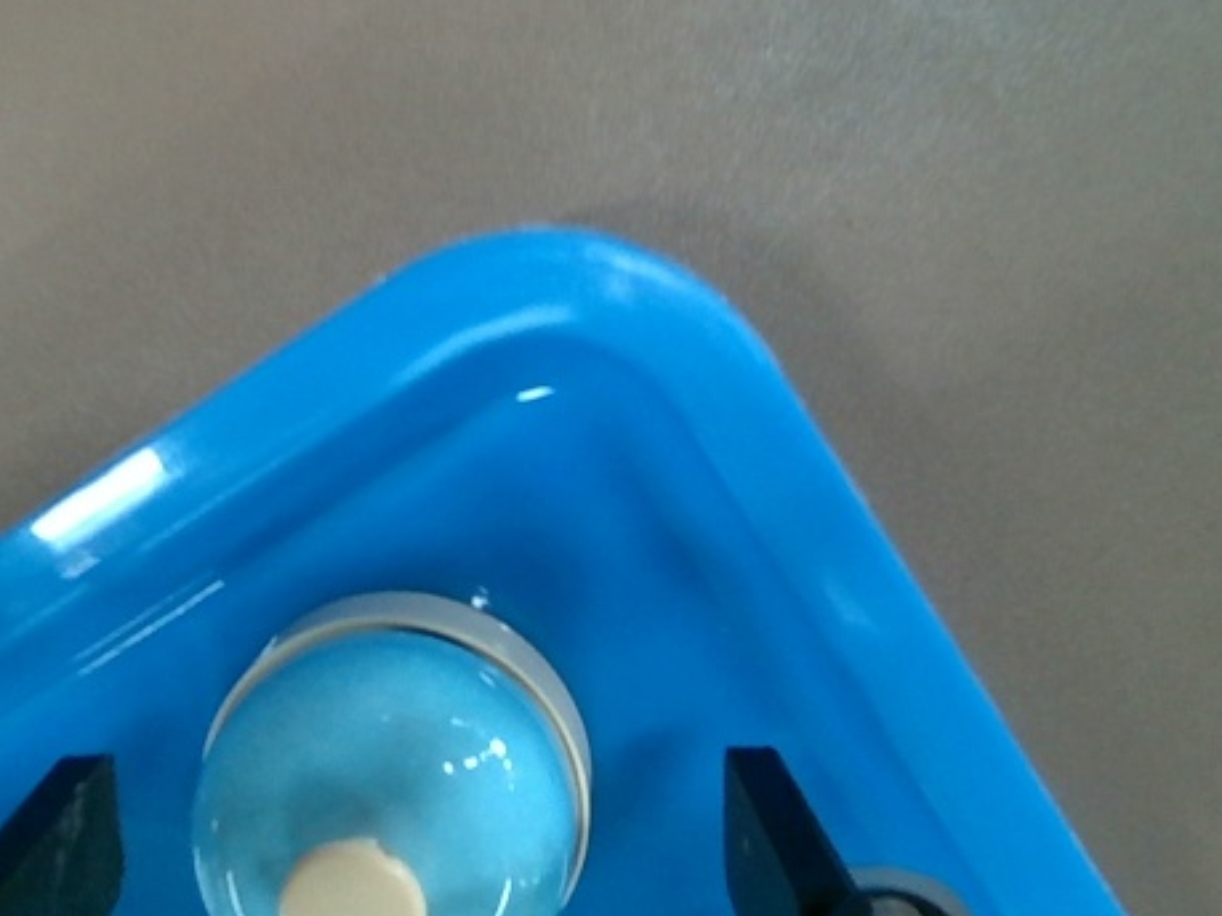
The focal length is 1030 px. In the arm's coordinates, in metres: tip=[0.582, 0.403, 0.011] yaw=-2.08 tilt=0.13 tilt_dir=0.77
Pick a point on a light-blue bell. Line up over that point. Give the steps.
Light-blue bell: at (395, 818)
Going straight down, the gripper lands at: (420, 770)
Offset right in the image ≈ 0.000 m
Offset up in the image ≈ 0.004 m
Image right, in the arm's axes = (cos(yaw), sin(yaw)) = (cos(-2.08), sin(-2.08)) = (-0.487, -0.873)
Image up, in the arm's axes = (-sin(yaw), cos(yaw)) = (0.873, -0.487)
Move = offset right · image right + offset up · image up = 0.000 · (-0.487, -0.873) + 0.004 · (0.873, -0.487) = (0.003, -0.002) m
Target = tip + move = (0.582, 0.403) + (0.003, -0.002) = (0.585, 0.401) m
Length of the move = √(0.003² + (-0.002)²) = 0.004 m
Already lined up (within 0.02 m)? 0.004 < 0.02, so yes
